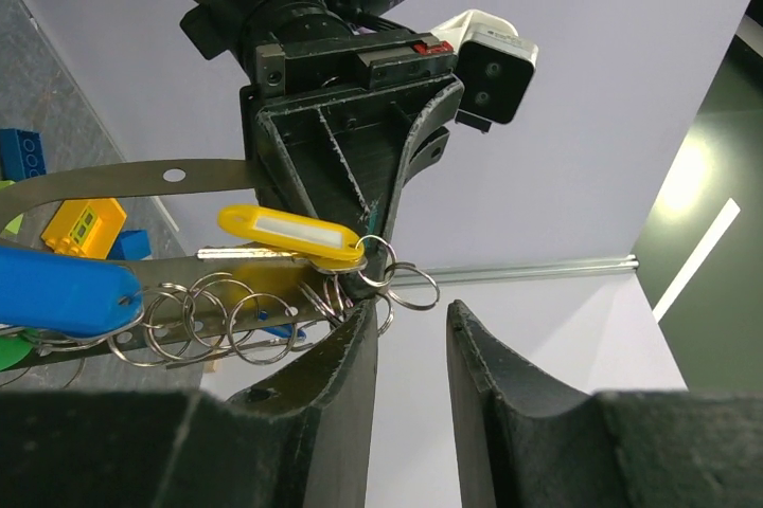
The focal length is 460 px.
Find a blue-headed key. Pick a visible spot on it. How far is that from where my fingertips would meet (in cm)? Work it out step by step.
Where the fingertips would meet: pixel (411, 307), depth ~ 15.0 cm
Blue-headed key: pixel (73, 296), depth ~ 11.6 cm
Forward = object depth - fingertip depth = 11.6 - 15.0 = -3.4 cm
Right of the fingertips ~ -8.6 cm
Down from the fingertips ~ -0.6 cm
Distance = sqrt(forward**2 + right**2 + down**2) = sqrt((-3.4)**2 + (-8.6)**2 + (-0.6)**2) = 9.3 cm
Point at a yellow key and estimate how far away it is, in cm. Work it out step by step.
Pixel: (320, 238)
Edge pixels: (218, 215), (364, 249)
Size in the image = sqrt((364 - 218)**2 + (249 - 215)**2) = 150 px
True size ~ 4.8 cm
Depth = focal length * true size / size in the image = 460 * 4.8 / 150 = 14.7 cm
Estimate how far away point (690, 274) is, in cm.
241.5
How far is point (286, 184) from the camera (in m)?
0.175
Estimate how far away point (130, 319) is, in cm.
12.4
